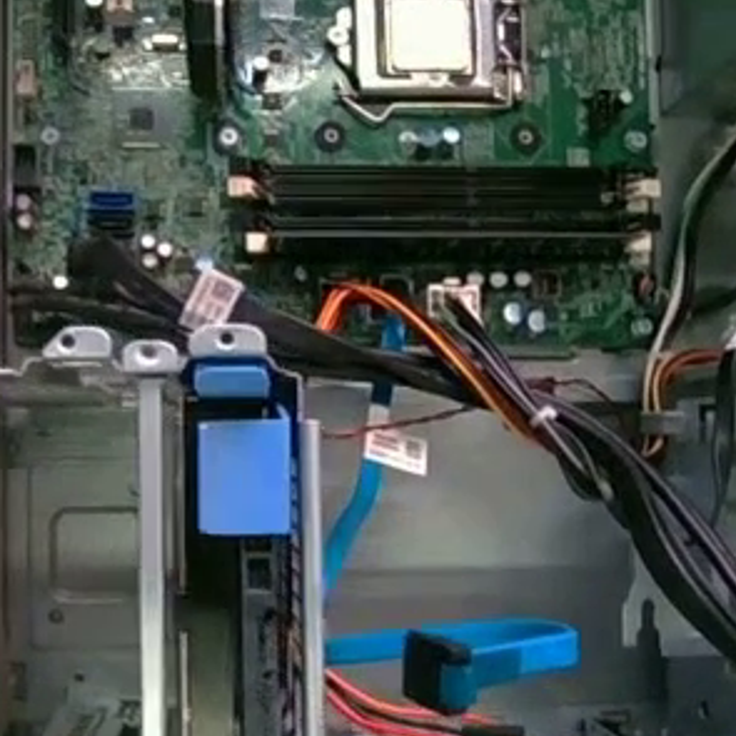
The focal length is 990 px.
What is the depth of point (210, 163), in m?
0.37
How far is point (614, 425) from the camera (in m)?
0.39
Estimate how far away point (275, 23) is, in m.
0.37
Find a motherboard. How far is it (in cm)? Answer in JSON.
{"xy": [338, 46], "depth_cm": 37.4}
